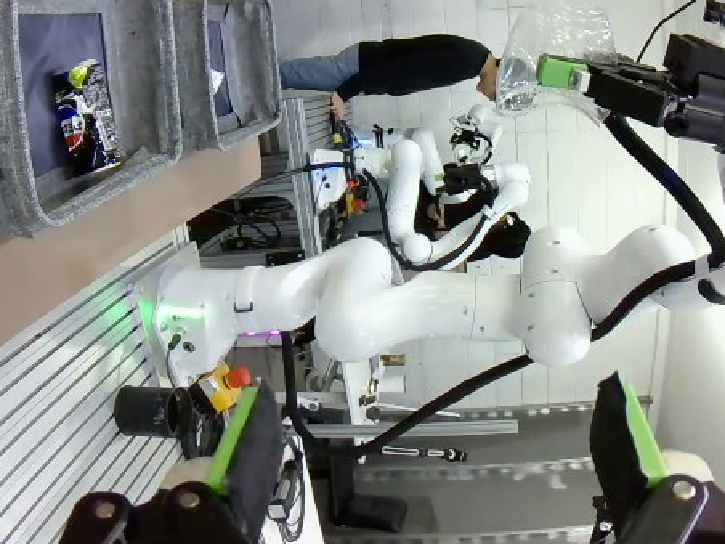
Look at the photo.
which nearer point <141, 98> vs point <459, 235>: Point <141, 98>.
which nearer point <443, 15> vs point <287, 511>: Point <287, 511>.
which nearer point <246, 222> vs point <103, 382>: Point <103, 382>.
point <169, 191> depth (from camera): 30.1 inches.
